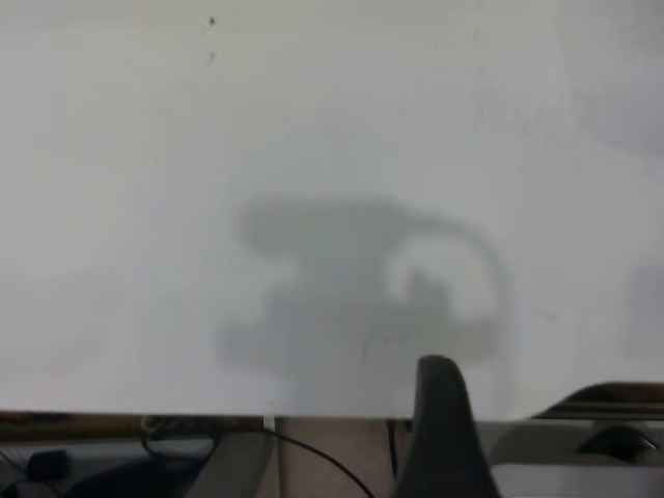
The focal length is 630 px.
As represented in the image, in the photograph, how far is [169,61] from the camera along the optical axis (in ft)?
1.24

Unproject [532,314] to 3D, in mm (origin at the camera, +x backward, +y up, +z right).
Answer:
(-376, -34, 114)

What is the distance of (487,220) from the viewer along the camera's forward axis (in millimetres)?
375

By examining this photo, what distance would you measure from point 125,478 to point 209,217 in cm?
87.6

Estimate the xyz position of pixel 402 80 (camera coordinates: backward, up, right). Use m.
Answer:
(-0.374, 0.104, 0.037)

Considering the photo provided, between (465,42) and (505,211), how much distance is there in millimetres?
101

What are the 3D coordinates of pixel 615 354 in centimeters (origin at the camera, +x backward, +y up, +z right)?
(-37.6, -5.7, 16.2)

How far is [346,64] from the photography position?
375 millimetres

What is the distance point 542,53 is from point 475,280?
13.7 cm

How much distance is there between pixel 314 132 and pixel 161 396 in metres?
0.18

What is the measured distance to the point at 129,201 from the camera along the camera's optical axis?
1.255 feet

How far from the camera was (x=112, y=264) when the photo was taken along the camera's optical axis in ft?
1.26

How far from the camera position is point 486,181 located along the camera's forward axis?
0.37 m

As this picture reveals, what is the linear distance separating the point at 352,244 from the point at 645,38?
0.20 meters

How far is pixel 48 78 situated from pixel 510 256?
0.964 ft

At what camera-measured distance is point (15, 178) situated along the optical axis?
0.39 m

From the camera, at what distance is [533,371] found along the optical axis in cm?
37.8

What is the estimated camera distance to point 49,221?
385 mm
